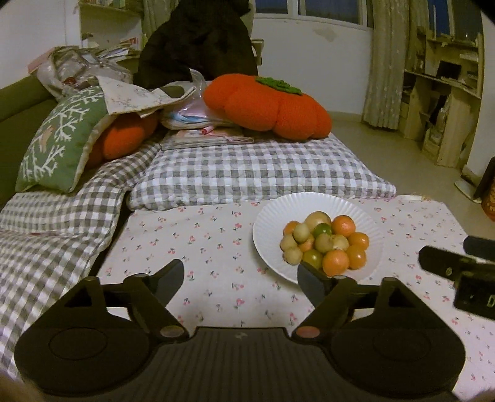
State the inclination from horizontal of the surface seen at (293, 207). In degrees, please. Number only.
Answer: 28
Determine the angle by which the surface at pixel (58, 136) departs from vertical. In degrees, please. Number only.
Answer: 51
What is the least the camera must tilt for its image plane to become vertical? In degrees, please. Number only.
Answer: 37
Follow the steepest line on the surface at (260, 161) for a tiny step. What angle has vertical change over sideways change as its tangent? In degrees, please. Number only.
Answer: 9
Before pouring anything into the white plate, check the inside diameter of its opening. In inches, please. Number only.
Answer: 7.8
